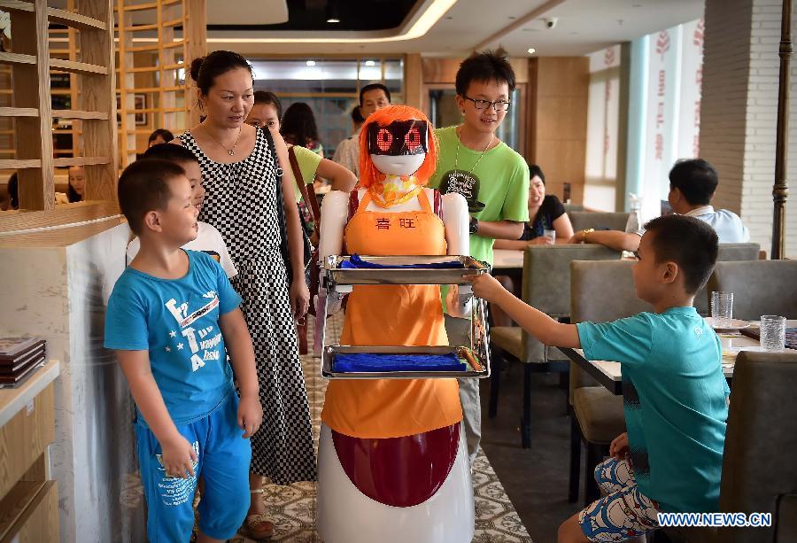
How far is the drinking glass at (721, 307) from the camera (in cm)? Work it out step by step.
Edge pixels: (722, 291), (721, 327)
True span ~ 12.4 cm
Span in pixels = sqrt((722 - 721)**2 + (327 - 291)**2) = 36 px
Focal length ~ 800 px
Depth = focal length * true span / span in pixels = 800 * 12.4 / 36 = 275.6 cm
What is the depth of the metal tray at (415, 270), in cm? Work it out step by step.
Edge pixels: (321, 270), (489, 270)
True span ~ 35.2 cm
Span in pixels = 489 - 321 = 168 px
Depth = focal length * true span / span in pixels = 800 * 35.2 / 168 = 167.6 cm
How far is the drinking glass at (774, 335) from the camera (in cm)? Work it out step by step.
Edge pixels: (773, 315), (773, 350)
True span ~ 10.8 cm
Span in pixels = 350 - 315 = 35 px
Depth = focal length * true span / span in pixels = 800 * 10.8 / 35 = 246.9 cm
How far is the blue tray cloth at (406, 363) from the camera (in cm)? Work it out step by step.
Edge pixels: (331, 363), (464, 363)
True span ~ 30.2 cm
Span in pixels = 464 - 331 = 133 px
Depth = focal length * true span / span in pixels = 800 * 30.2 / 133 = 181.7 cm
